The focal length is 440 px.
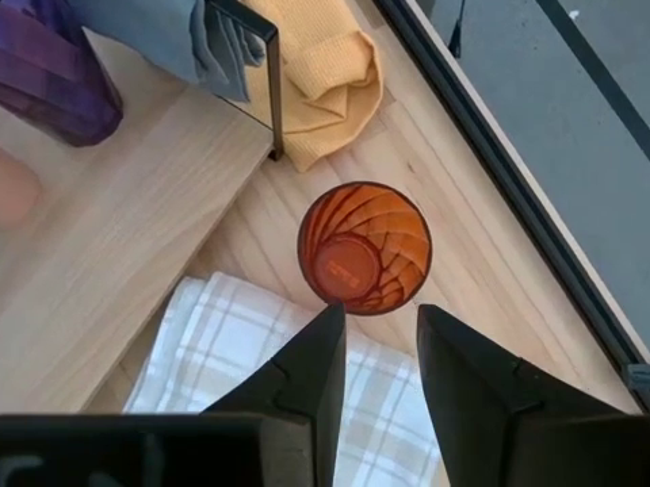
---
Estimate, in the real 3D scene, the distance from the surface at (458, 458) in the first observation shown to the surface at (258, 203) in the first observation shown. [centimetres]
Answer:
34.6
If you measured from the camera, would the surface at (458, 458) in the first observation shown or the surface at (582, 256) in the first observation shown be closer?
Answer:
surface at (458, 458) in the first observation shown
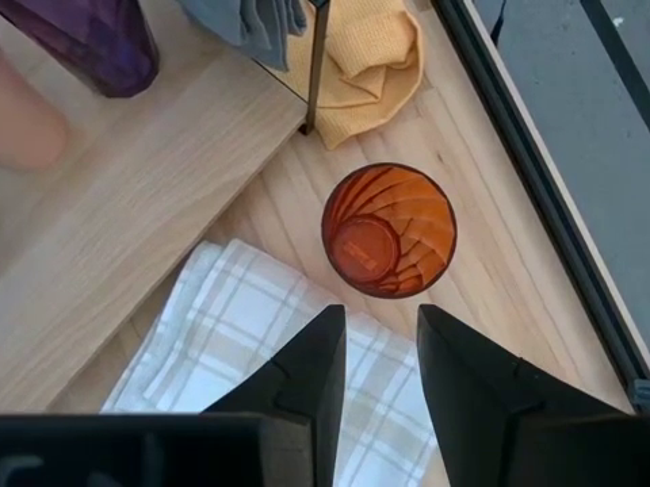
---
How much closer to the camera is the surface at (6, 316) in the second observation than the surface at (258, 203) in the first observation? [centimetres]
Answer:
7.7
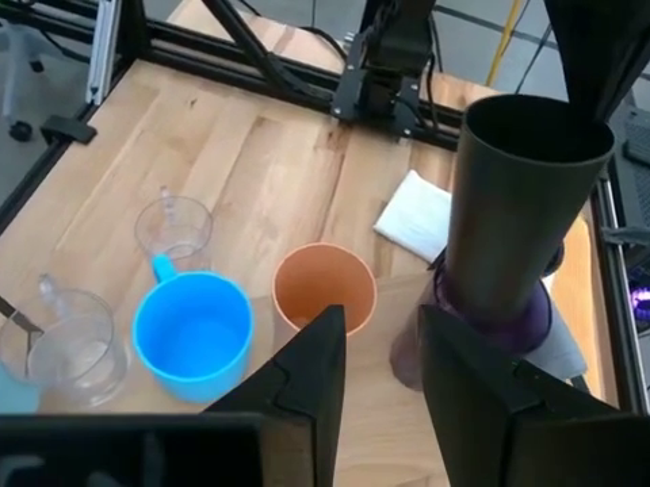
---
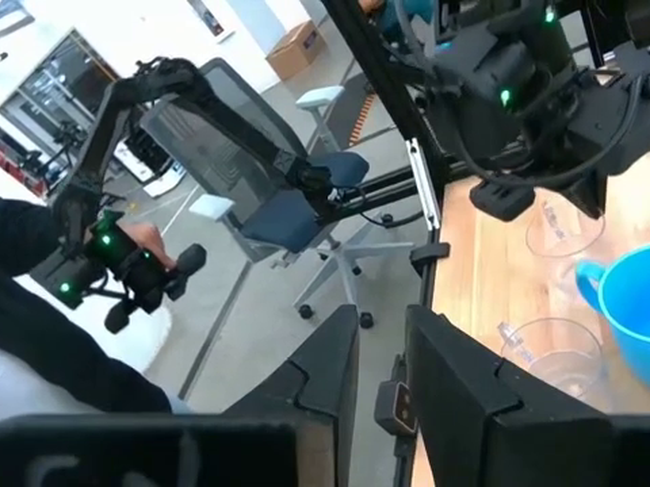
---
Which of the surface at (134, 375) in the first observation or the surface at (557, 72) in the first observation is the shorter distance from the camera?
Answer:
surface at (134, 375) in the first observation
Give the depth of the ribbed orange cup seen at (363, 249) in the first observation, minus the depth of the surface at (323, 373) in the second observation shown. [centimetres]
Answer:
32.5
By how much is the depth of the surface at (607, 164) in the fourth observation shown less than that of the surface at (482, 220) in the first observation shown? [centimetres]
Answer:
10.5
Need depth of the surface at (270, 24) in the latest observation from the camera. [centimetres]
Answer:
537.1
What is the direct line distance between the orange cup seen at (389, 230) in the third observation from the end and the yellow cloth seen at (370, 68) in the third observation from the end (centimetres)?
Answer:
14.8
